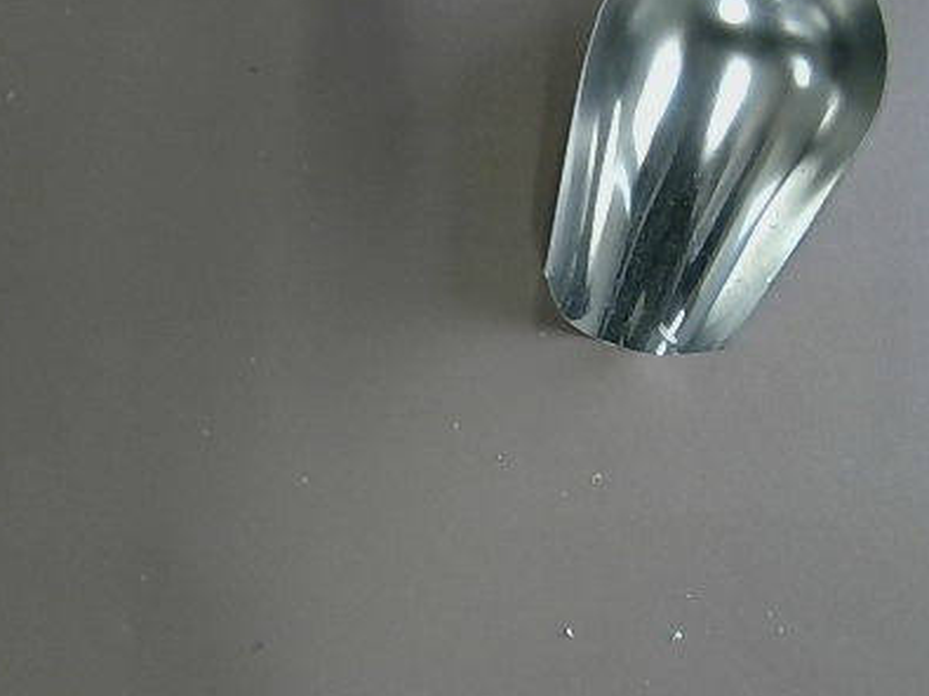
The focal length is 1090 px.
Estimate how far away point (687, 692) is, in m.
0.39
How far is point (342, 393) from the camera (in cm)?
36.9
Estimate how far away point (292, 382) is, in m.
0.37
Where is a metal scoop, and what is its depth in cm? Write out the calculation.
Location: (730, 85)
Edges: (602, 13), (882, 83)
Apparent size = sqrt((882 - 602)^2 + (83 - 13)^2) = 289 px
True size ≈ 9.4 cm
Depth = focal length * true size / apparent size = 1090 * 9.4 / 289 = 35.5 cm
